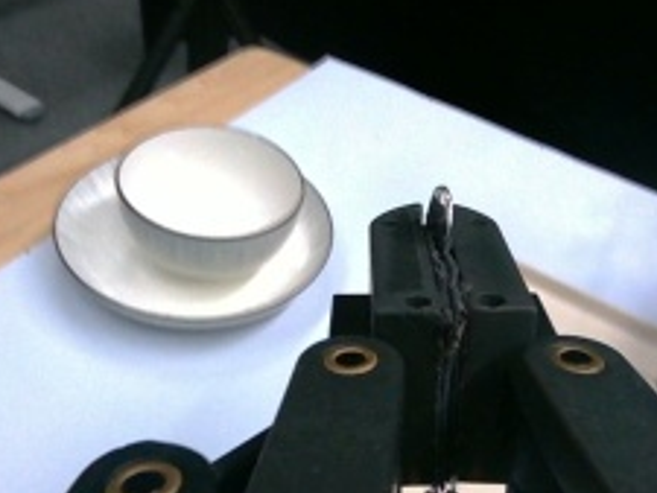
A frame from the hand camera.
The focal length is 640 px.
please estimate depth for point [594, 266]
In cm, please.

50.5 cm

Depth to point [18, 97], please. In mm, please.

1630 mm

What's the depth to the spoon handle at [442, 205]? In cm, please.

10.6 cm

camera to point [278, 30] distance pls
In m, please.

1.565 m

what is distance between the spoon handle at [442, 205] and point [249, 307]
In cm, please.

31.0 cm

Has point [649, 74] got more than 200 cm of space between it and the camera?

no

